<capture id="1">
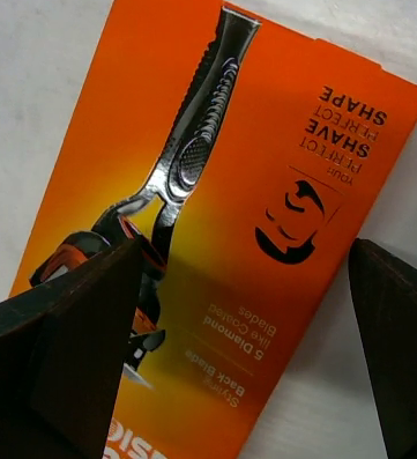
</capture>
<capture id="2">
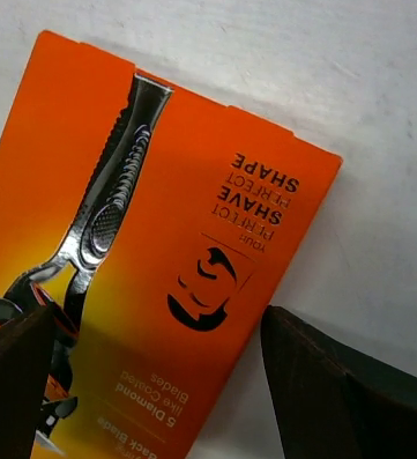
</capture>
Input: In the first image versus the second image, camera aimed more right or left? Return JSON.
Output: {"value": "left"}
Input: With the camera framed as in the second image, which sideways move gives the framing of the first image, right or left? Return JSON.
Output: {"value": "left"}
